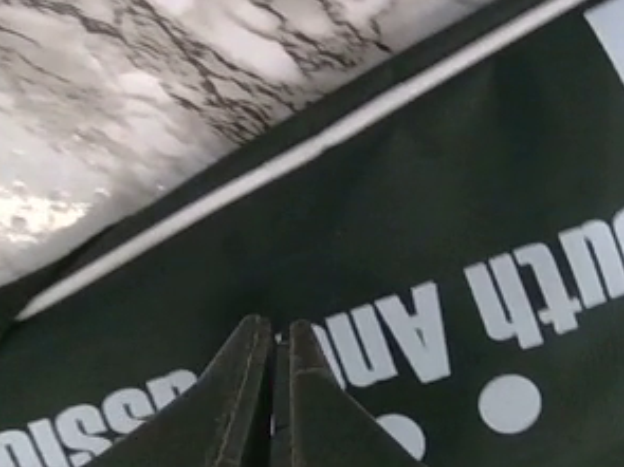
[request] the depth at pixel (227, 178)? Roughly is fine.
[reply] In camera coordinates, pixel (227, 178) has a depth of 0.18 meters.
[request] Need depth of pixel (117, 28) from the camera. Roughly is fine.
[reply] The estimated depth of pixel (117, 28) from the camera is 0.17 meters.
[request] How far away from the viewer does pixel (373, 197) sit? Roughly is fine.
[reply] The camera is separated from pixel (373, 197) by 0.17 meters.
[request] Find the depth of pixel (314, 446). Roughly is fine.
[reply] Pixel (314, 446) lies at roughly 0.09 meters from the camera.
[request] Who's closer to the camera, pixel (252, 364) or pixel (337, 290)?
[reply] Between pixel (252, 364) and pixel (337, 290), the one closer to the camera is pixel (252, 364).
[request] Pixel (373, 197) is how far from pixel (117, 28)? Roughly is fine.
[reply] Straight-line distance, pixel (117, 28) to pixel (373, 197): 0.06 meters.
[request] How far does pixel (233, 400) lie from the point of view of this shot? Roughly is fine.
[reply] The camera sees pixel (233, 400) at a depth of 0.10 meters.
